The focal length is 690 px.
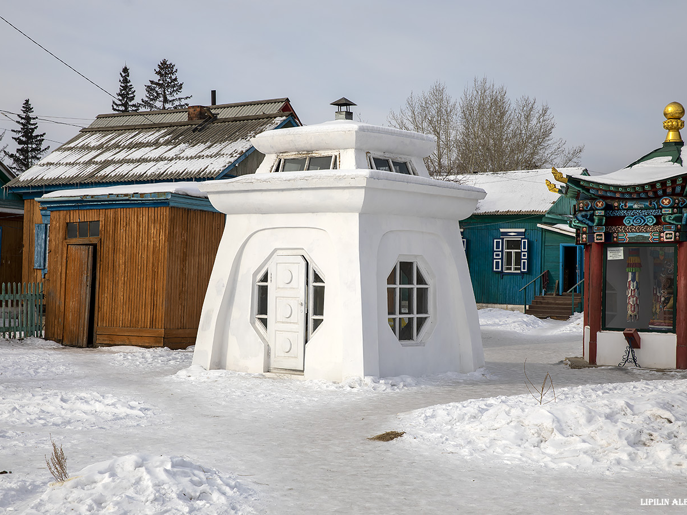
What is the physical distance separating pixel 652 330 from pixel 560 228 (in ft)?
42.1

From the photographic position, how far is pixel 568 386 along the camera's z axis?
399 inches

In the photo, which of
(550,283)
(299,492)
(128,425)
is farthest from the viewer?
(550,283)

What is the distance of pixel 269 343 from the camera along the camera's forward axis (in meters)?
11.2

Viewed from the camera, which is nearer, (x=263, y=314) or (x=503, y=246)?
(x=263, y=314)

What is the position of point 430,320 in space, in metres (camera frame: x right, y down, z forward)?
(1.44, 1.05, 11.40)

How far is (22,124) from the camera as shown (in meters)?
43.1

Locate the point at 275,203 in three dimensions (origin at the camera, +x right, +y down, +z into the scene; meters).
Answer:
(-1.09, -0.86, 10.96)

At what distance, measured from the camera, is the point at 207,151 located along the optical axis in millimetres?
18858

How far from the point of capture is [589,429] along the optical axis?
6.63 m

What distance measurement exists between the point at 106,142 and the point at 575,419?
1855 cm

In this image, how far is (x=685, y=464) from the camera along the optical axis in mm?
5978

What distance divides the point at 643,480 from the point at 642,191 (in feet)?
25.8

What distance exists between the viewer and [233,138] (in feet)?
63.5

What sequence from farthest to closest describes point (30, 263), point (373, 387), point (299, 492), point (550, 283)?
point (550, 283), point (30, 263), point (373, 387), point (299, 492)

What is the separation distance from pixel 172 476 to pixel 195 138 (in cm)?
1629

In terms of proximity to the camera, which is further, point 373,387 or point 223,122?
point 223,122

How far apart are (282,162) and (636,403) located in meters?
6.80

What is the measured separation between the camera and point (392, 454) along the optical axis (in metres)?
6.47

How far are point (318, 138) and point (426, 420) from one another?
5.34 m

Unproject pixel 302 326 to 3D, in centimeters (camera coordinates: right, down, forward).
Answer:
(-66, 109, 1089)

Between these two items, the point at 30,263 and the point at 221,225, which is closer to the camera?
the point at 221,225

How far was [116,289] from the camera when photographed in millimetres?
14857
